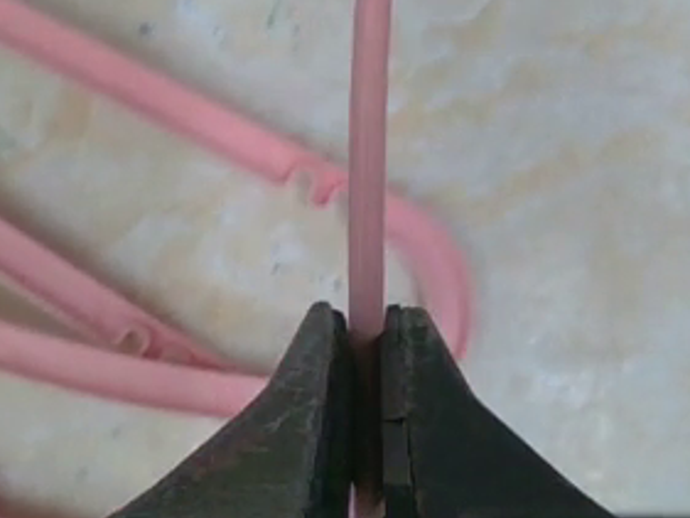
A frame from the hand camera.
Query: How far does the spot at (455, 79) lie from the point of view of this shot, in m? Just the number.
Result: 0.366
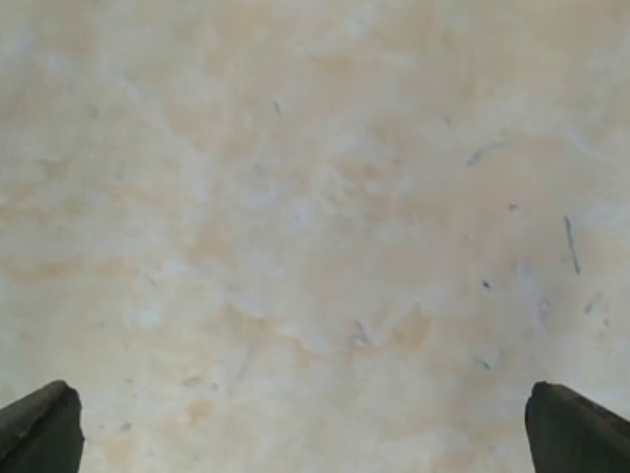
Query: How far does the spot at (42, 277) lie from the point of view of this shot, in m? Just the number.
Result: 0.401
